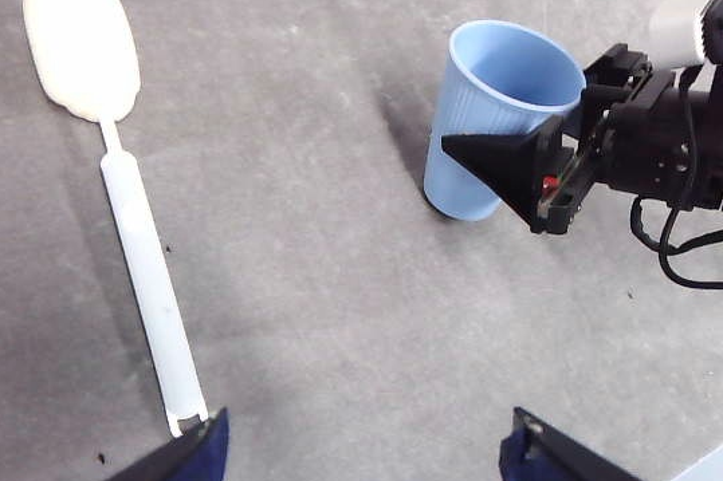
Operator: Compute the distance from the fingertips to the brush handle. (in centimetres) Reply in plain English.
Robot: My estimate: 23.2cm.
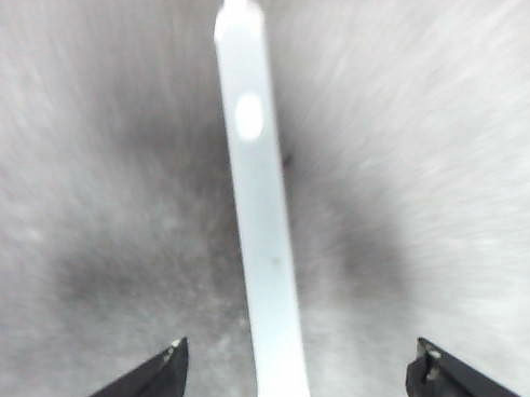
Operator: Compute the distance from the fingertips to the grey handle seen at (x=267, y=245). (in centimetres) Reply in plain English.
Robot: My estimate: 7.0cm.
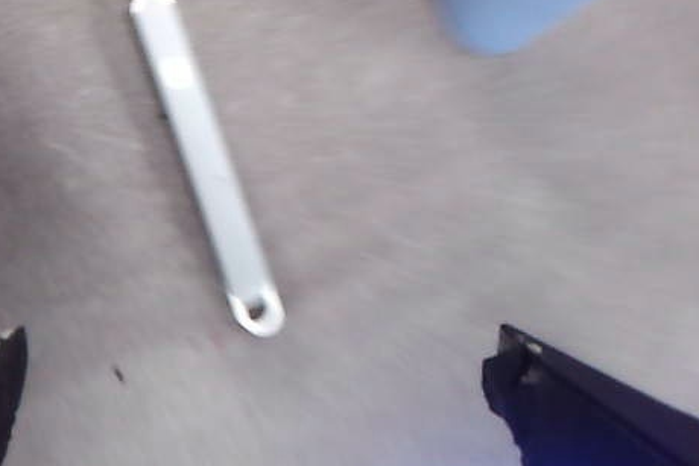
Operator: Compute the distance from the fingertips to the brush seen at (x=196, y=149). (in centimetres) Reply in plain English.
Robot: My estimate: 19.2cm.
